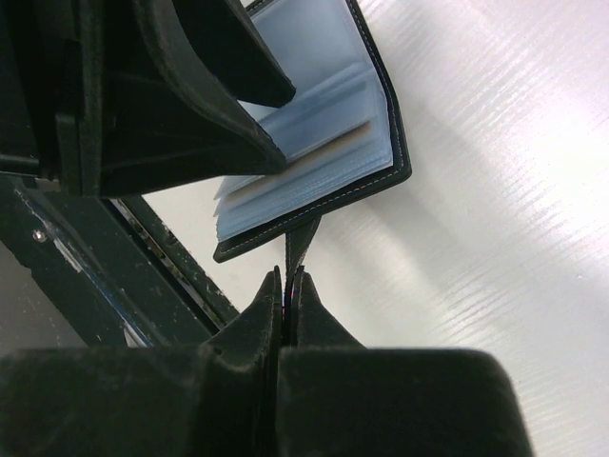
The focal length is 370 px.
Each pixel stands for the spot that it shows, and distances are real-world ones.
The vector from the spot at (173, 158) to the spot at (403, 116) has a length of 12.4 centimeters.
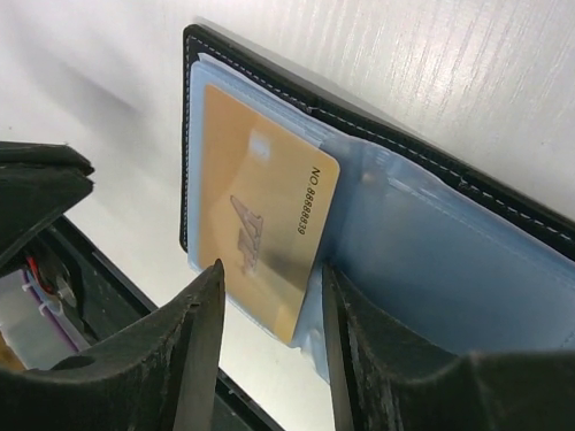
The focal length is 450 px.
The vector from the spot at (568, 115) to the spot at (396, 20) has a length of 4.2 centimeters.
